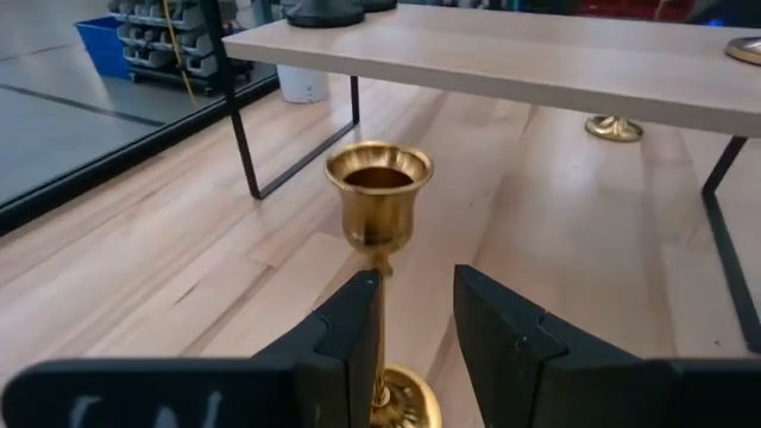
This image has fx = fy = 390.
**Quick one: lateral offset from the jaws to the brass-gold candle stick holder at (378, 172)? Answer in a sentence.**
The left-right offset of the brass-gold candle stick holder at (378, 172) with respect to the end effector is 1.2cm left.

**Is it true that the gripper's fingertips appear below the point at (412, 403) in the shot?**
No.

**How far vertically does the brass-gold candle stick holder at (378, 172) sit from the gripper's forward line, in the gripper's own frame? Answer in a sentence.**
The tool-frame vertical offset from the gripper line to the brass-gold candle stick holder at (378, 172) comes out to 2.7cm up.

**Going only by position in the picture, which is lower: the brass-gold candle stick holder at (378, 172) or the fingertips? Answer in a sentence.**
The fingertips are lower in the picture.

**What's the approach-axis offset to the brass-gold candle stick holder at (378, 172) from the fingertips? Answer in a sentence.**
In the gripper's forward direction, the gap from the tips to the brass-gold candle stick holder at (378, 172) measures 2.4cm.

